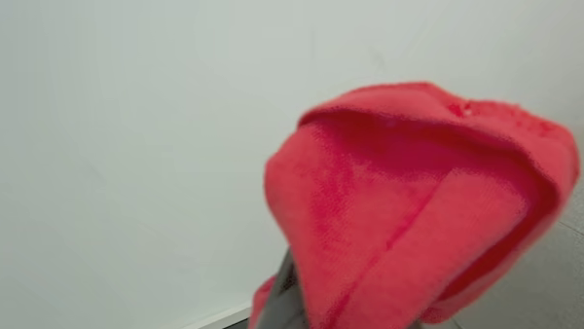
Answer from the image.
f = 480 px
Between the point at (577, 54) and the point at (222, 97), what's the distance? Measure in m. ~0.694m
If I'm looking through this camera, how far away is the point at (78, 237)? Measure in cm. ~63.7cm
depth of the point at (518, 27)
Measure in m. ~0.794m
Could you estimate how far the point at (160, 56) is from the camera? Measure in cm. ~59.4cm
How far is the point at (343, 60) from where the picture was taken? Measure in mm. ~692mm
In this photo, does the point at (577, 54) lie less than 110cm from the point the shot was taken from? Yes
